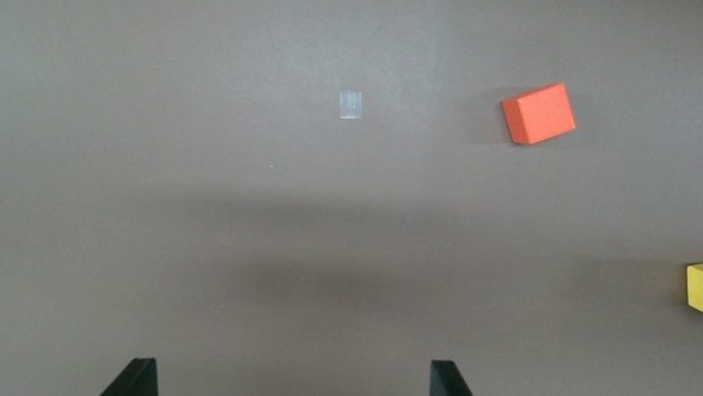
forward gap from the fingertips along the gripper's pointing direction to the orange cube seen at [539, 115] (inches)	12.5
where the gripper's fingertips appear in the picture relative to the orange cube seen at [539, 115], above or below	below
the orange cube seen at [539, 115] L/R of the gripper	right
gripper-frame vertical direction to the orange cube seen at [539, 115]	up
